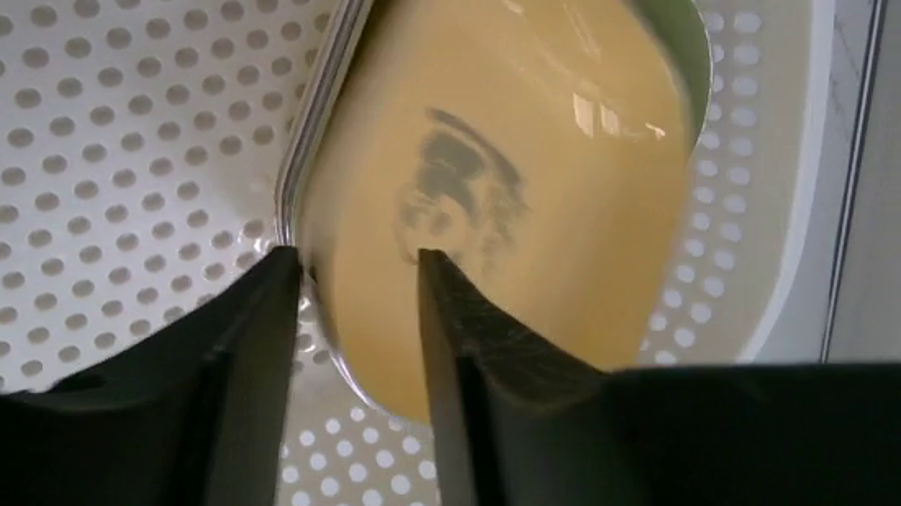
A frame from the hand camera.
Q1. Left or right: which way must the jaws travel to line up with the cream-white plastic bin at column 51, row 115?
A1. Left.

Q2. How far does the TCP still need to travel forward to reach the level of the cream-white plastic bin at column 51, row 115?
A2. 5.6cm.

